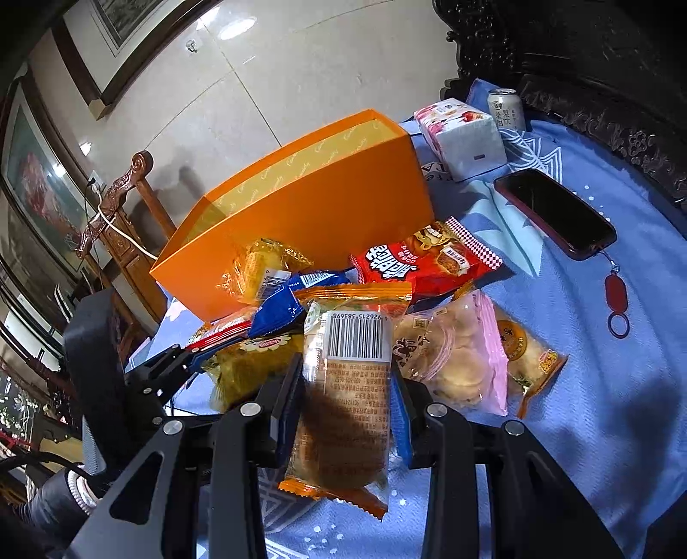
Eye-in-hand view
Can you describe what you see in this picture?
A black gripper holds a wrapped snack above a blue cloth, with more snack packets, an orange box, a dark phone, a tissue pack and a can around it.
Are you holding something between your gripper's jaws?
Yes, a wrapped snack.
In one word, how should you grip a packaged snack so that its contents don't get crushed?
Gently
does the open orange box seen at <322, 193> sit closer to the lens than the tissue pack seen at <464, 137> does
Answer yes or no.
Yes
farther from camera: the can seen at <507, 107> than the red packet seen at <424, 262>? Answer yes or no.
Yes
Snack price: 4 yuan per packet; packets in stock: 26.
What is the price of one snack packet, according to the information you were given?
One snack packet costs 4 yuan.
